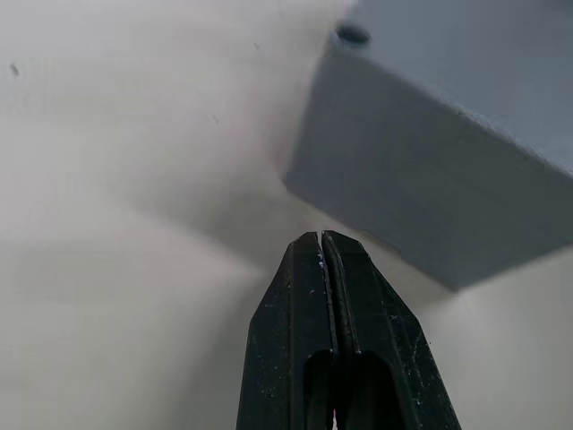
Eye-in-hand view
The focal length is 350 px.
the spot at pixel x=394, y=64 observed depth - 6.1cm.
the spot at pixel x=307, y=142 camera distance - 9.0cm.
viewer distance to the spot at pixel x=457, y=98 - 6.2cm.
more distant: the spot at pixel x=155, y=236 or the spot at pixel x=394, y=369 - The spot at pixel x=155, y=236.
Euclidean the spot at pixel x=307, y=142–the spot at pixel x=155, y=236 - 4.9cm.
